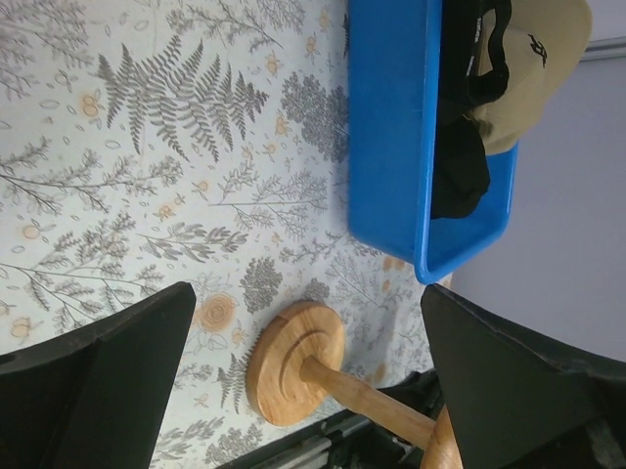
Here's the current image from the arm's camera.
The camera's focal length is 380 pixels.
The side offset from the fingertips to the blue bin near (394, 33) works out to 88 millimetres to the right.
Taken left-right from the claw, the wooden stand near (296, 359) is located 17 millimetres to the left.
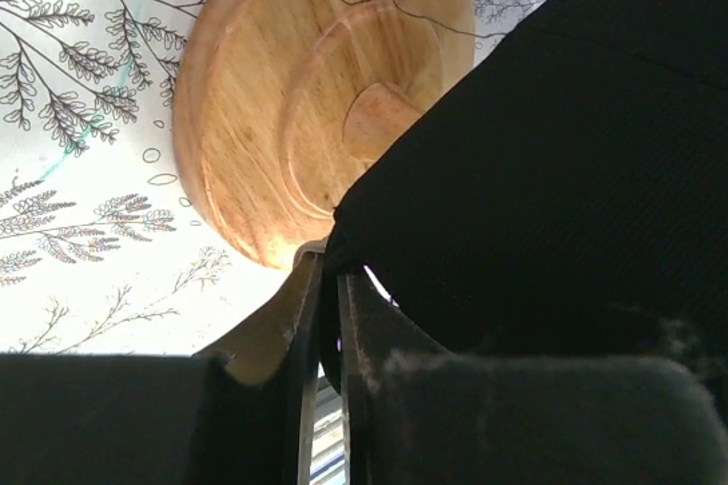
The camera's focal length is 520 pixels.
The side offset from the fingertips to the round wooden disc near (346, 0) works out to 6 millimetres to the right.
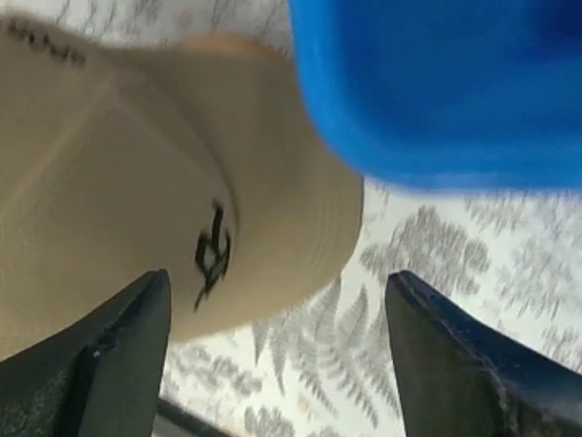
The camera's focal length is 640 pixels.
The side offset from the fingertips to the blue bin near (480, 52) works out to 80 millimetres to the right.
